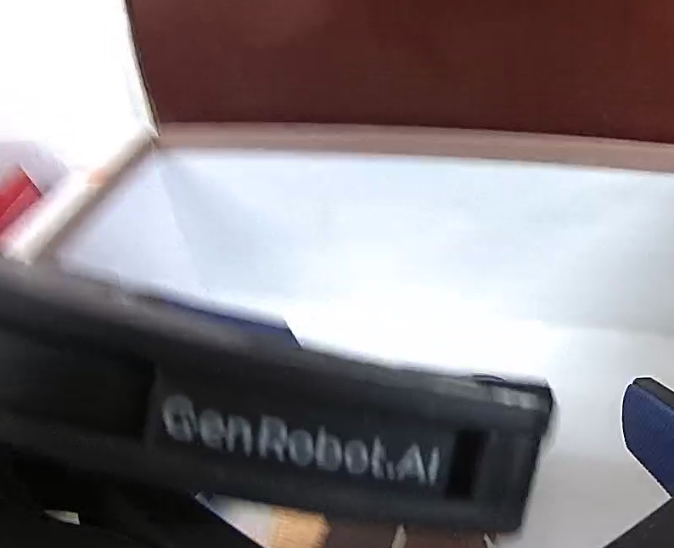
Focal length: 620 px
1. Tell me the distance from the viewpoint to the surface at (645, 502). Reply in plain English.
In camera coordinates, the surface at (645, 502) has a depth of 9.8 inches.
2. Can you tell me whether the surface at (333, 370) or the surface at (627, 11) is closer to the camera? Reply in plain English.
Comparing the surface at (333, 370) with the surface at (627, 11), the nearer to the camera is the surface at (333, 370).
3. Estimate the camera's range to the surface at (418, 113). Reply in plain English.
The camera sees the surface at (418, 113) at a depth of 12.3 inches.
4. Please report the distance between the lens and the surface at (103, 509). Reply in plain English.
The image puts the surface at (103, 509) at a depth of 2.9 inches.
5. Checking: how far is the surface at (267, 226) from the surface at (333, 370)? Reply in plain English.
The actual distance between the surface at (267, 226) and the surface at (333, 370) is close to 12.4 inches.
6. how far away is the surface at (267, 226) from the camera in this shot
Reply in plain English.
The image puts the surface at (267, 226) at a depth of 15.4 inches.
7. The surface at (108, 132) is how far from the camera? Reply in plain English.
From the look of it, the surface at (108, 132) is 16.6 inches from the camera.
8. How far would I have to move to get from the surface at (108, 132) to the surface at (418, 113) in a straight line? Reply in plain English.
In the real scene, the surface at (108, 132) and the surface at (418, 113) are separated by 9.1 inches, point to point.
